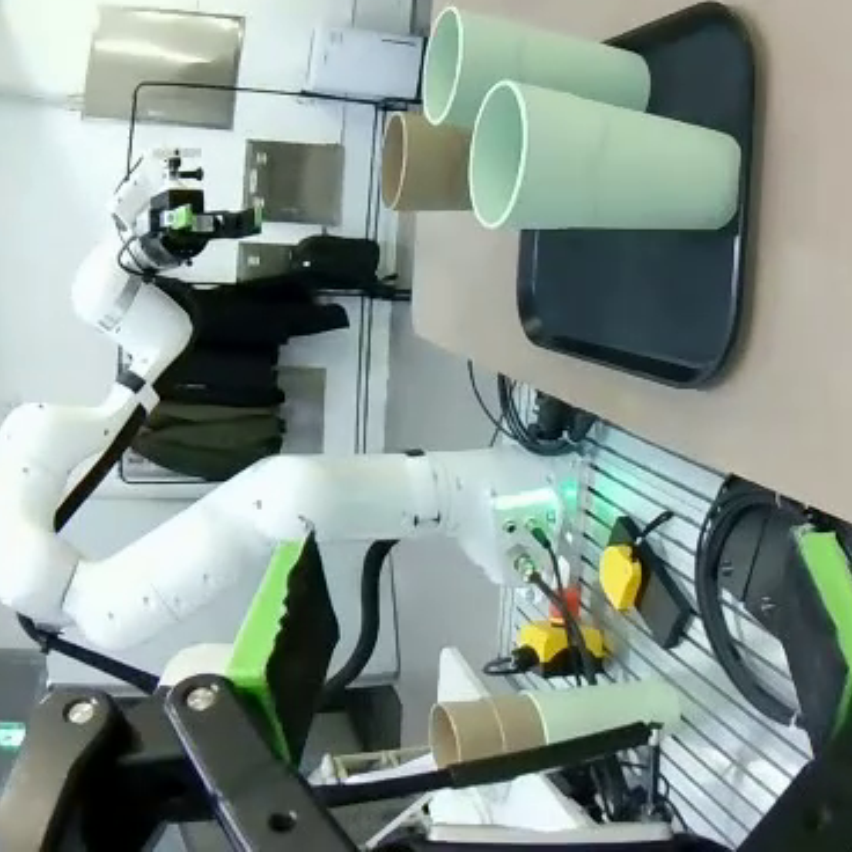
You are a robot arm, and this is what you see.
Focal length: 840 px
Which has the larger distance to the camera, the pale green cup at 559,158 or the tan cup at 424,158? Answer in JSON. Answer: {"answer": "tan cup"}
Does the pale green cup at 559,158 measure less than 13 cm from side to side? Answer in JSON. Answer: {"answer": true}
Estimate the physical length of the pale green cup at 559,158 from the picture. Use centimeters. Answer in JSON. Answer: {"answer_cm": 17.0}
